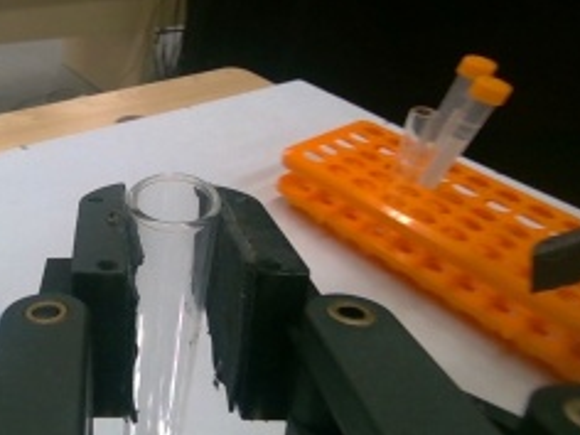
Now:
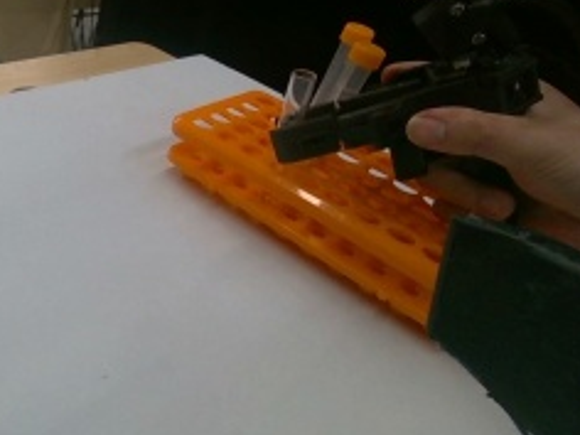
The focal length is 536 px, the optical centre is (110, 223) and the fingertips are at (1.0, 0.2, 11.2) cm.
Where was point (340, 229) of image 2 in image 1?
[459, 265]
